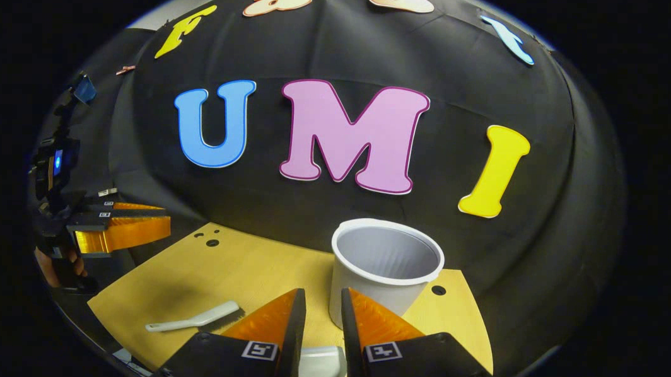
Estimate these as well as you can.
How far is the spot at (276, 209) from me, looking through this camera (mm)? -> 617 mm
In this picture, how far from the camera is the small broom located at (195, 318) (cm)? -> 25.6 cm
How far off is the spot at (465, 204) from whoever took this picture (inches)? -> 18.4 in
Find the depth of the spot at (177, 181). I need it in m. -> 0.646 m
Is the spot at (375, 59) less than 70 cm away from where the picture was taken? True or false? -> true
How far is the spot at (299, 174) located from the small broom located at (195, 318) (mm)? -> 488 mm
